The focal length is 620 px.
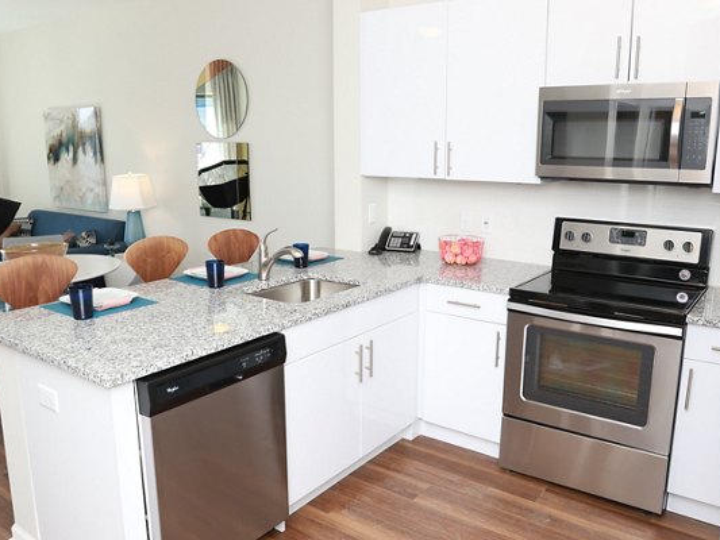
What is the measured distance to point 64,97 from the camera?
6.20 m

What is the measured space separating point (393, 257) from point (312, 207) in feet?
2.79

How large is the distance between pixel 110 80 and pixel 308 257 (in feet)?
11.3

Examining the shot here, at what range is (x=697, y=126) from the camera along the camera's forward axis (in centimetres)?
245

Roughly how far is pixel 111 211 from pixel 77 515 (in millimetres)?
4517

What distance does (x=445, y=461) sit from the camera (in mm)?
3062

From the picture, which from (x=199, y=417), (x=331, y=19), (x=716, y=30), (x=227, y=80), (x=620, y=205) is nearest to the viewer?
(x=199, y=417)

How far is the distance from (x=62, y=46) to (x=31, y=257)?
153 inches

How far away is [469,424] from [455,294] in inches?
25.9

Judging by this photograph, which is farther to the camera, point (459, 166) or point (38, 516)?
point (459, 166)

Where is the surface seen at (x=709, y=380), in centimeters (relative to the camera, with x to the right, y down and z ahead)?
(136, 43, 240)

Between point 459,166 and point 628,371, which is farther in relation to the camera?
point 459,166

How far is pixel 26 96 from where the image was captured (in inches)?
265

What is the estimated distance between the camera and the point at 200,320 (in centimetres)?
229

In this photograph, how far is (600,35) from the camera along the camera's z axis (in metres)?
2.67

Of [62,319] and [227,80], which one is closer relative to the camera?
[62,319]

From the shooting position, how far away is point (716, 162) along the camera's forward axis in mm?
2489

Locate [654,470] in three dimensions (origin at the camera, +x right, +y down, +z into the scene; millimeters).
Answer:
(1207, 822, 2531)

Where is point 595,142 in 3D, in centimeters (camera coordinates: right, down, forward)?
(103, -56, 272)

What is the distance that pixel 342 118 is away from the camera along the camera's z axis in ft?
11.8

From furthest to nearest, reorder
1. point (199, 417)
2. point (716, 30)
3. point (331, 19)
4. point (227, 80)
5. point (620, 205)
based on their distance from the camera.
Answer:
point (227, 80) → point (331, 19) → point (620, 205) → point (716, 30) → point (199, 417)

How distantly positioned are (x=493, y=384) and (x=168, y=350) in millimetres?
1616

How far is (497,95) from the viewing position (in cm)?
302
